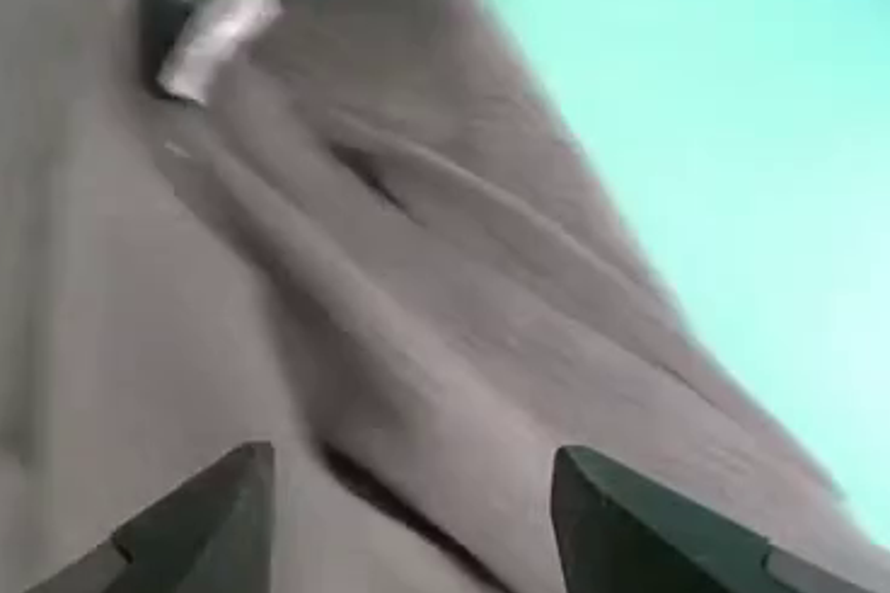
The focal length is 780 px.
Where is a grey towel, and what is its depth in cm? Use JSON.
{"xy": [51, 281], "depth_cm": 23.3}
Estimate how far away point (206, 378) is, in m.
0.243
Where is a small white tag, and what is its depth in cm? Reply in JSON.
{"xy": [240, 6], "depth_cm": 25.5}
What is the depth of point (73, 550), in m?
0.222
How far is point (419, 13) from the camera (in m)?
0.274
